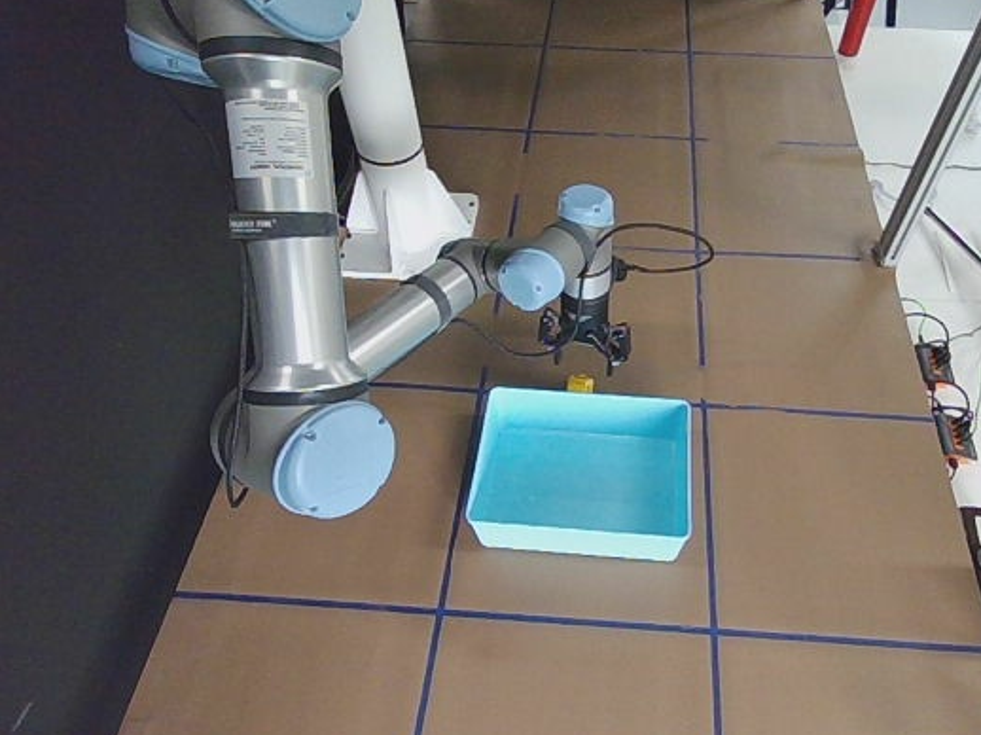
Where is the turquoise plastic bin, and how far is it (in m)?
(591, 474), 1.149 m
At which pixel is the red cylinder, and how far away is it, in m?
(862, 0), 2.004 m
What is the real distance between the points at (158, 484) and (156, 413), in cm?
11.8
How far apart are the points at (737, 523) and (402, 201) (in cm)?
86.3
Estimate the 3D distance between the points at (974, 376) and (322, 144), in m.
1.287
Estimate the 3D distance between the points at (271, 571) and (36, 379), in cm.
40.1
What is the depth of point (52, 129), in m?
0.824
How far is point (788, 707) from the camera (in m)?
0.950
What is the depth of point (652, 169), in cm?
162.7
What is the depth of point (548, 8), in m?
2.071
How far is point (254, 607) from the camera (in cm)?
103.0
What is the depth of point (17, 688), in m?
0.874
